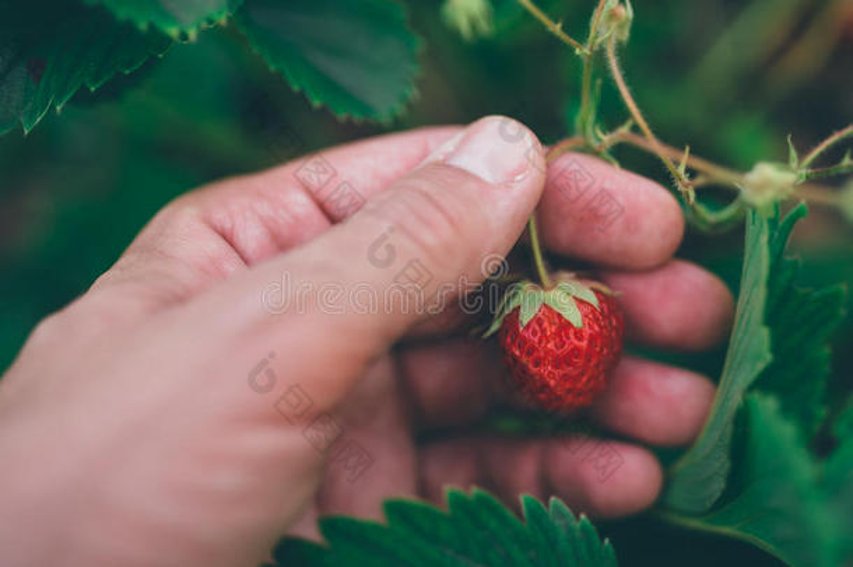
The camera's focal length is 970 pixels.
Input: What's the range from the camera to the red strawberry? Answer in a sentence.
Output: The distance between the lens and the red strawberry is 166 mm.
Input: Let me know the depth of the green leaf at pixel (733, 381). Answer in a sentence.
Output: Seen from the camera, the green leaf at pixel (733, 381) lies at a depth of 158 mm.
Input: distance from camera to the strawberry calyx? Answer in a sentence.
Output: The distance between the lens and the strawberry calyx is 167 mm.
